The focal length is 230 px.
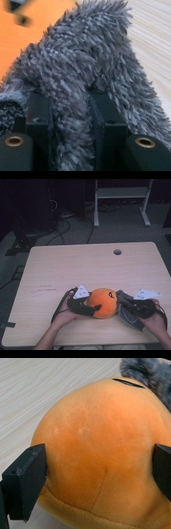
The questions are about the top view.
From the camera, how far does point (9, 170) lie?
5.3 cm

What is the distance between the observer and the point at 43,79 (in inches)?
3.48

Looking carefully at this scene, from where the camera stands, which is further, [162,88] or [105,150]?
[162,88]

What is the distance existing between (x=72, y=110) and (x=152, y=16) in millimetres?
221

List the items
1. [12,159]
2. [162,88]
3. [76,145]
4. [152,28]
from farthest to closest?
[152,28] → [162,88] → [76,145] → [12,159]

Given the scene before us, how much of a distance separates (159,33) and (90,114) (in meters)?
0.196

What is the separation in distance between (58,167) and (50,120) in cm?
1.7

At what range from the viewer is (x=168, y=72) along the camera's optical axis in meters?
0.223

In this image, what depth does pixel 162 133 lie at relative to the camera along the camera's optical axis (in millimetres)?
106

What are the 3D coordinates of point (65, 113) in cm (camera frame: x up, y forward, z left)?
(-1.0, 8.4, 0.8)

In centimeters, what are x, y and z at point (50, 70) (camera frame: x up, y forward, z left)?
(0.6, 8.9, 1.4)

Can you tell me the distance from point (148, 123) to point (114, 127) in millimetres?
38

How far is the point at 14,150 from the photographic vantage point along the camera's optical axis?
61 mm

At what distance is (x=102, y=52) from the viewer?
9.9 centimetres

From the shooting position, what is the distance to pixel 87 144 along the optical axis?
0.269 feet

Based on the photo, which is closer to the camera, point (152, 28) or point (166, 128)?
point (166, 128)

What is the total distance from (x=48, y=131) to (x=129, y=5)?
0.243m

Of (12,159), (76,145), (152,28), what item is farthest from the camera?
(152,28)

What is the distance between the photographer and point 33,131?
0.228 ft

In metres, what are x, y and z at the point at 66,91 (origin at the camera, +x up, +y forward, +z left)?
(-0.002, 0.087, 0.008)

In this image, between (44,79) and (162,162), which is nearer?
(162,162)

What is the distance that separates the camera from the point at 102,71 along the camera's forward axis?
101 millimetres

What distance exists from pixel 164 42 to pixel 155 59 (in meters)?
0.027
